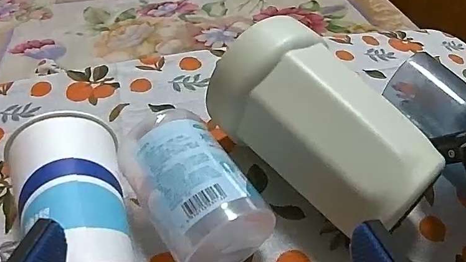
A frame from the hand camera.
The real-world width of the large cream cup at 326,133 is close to 7.3 cm.
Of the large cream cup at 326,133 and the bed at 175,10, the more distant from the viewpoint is the bed.
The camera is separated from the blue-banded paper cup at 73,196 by 16.8 cm.
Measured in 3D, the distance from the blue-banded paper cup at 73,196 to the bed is 93.8 cm.
